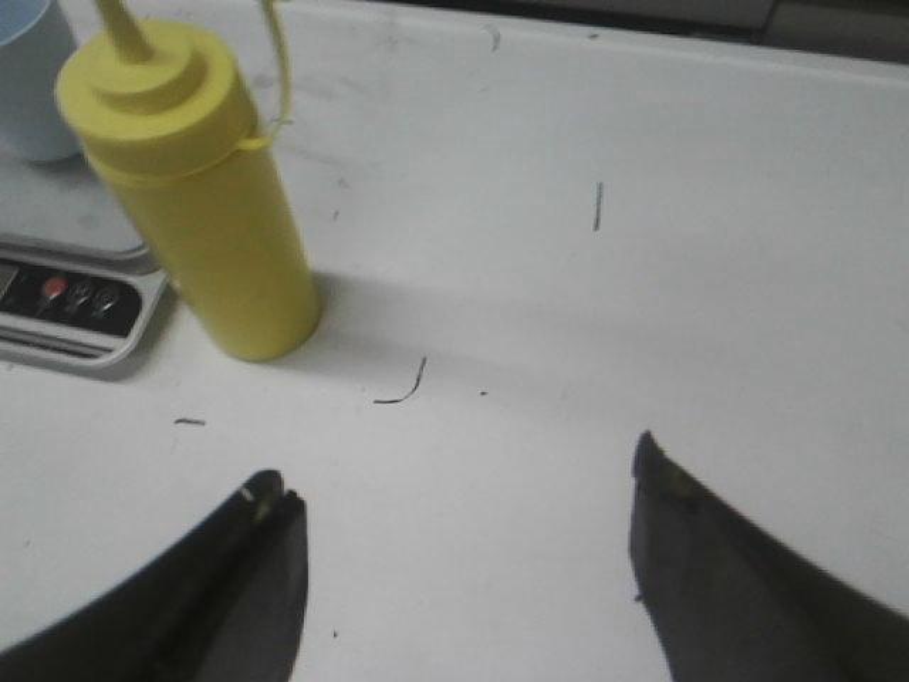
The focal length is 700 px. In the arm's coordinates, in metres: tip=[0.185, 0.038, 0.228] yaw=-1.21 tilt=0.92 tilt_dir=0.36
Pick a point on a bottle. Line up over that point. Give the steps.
Bottle: at (206, 199)
Where the gripper would land: (473, 671)
Gap right in the image ≈ -0.092 m
Gap up in the image ≈ 0.142 m
Image right, in the arm's axes = (cos(yaw), sin(yaw)) = (cos(-1.21), sin(-1.21)) = (0.353, -0.936)
Image up, in the arm's axes = (-sin(yaw), cos(yaw)) = (0.936, 0.353)
Move = gap right × image right + gap up × image up = -0.092 × (0.353, -0.936) + 0.142 × (0.936, 0.353) = (0.100, 0.136) m
Target = tip + move = (0.185, 0.038) + (0.100, 0.136) = (0.285, 0.174) m
Distance to move = √(0.100² + 0.136²) = 0.169 m
Lined up to begin with (within 0.02 m)? 0.169 ≥ 0.02, so no
